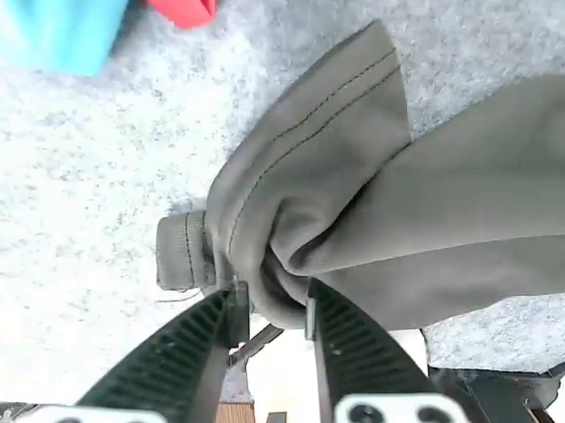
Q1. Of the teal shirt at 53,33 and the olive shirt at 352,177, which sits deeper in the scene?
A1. the olive shirt

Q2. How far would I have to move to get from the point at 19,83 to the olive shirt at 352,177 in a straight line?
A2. 12.6 cm

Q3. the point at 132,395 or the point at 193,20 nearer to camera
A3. the point at 132,395

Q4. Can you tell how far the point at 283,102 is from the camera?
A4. 15.3 cm

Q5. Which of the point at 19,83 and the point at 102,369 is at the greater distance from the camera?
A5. the point at 102,369

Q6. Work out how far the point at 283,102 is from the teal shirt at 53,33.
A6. 7.6 cm

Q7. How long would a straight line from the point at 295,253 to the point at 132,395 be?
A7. 9.8 cm

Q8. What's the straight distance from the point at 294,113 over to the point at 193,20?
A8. 4.7 cm

